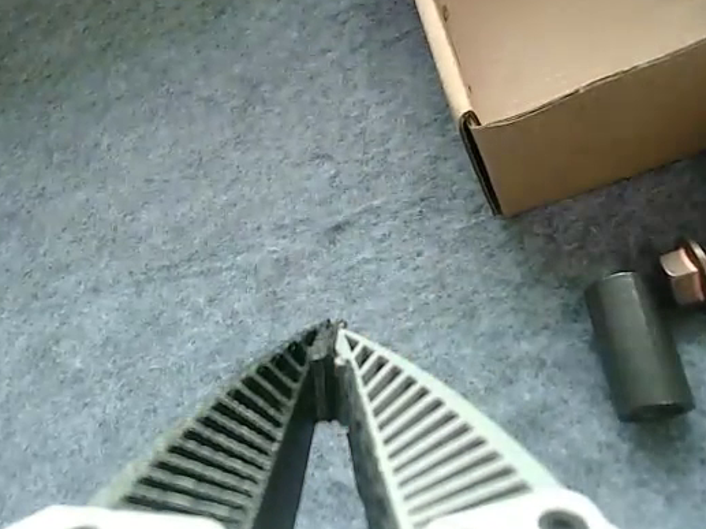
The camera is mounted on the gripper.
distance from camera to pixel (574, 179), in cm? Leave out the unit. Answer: 17.8
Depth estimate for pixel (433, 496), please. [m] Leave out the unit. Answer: 0.085
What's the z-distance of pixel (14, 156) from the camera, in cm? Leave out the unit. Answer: 32.6
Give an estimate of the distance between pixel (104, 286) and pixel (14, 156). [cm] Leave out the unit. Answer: 12.1
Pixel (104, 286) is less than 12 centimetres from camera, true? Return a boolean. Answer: false
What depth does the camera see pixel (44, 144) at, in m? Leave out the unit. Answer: 0.320
